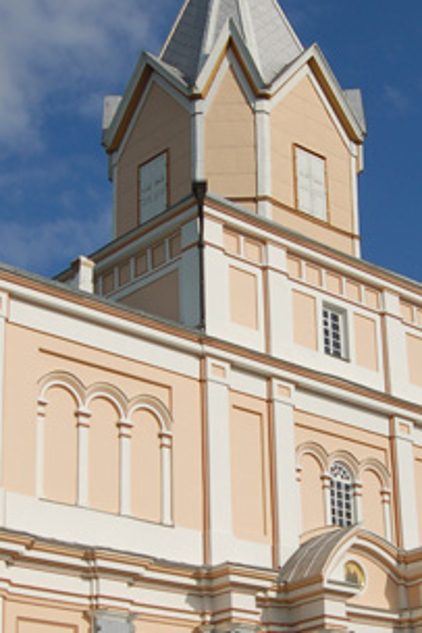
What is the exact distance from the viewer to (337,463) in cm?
2931

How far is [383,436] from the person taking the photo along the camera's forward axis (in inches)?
1197

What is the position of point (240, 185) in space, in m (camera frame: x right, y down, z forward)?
(0.63, -2.79, 30.94)

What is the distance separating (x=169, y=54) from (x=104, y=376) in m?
10.6

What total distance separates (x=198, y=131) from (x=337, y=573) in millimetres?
10316

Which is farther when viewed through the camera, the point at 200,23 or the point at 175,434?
the point at 200,23

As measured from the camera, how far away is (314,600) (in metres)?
25.9

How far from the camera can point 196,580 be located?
2533 centimetres

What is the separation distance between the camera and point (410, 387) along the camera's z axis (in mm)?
31710

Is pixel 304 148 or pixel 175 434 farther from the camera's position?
pixel 304 148

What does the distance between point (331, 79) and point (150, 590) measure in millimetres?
14143

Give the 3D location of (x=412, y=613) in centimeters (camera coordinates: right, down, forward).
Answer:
(413, 607, 2855)

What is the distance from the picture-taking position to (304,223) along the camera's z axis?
104ft

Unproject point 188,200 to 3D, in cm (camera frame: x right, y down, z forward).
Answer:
(-45, -230, 2870)

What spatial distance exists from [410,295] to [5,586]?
13.6 m

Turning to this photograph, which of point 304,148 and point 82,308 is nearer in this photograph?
point 82,308

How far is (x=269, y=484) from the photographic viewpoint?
27.4m

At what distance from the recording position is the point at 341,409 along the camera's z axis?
97.5 ft

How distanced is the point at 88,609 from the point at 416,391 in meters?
11.2

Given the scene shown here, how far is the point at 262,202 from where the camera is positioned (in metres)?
30.7

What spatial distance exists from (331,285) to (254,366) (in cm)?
366
